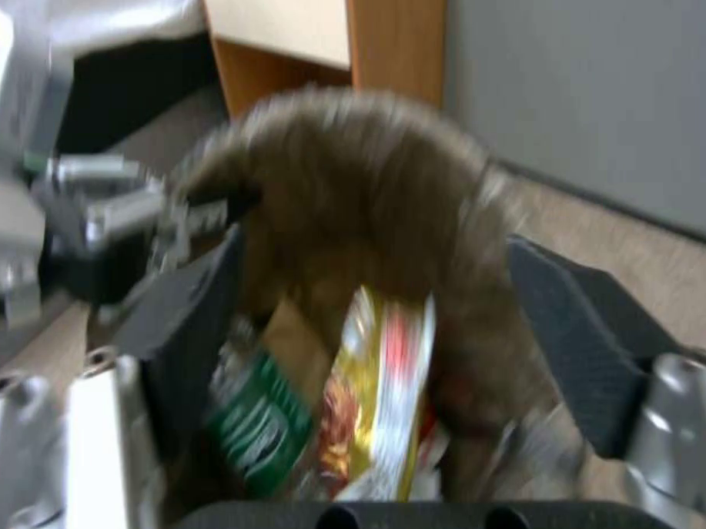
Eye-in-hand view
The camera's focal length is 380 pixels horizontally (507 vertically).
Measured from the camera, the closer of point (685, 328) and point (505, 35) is point (685, 328).
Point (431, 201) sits 24.3 cm from the camera.
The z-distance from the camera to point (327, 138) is 23.4 cm.
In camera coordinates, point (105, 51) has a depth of 64.1 cm.
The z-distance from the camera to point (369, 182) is 25.6 cm.
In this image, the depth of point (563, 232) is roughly 69.9 cm.
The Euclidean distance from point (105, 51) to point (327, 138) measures 62.3 cm.
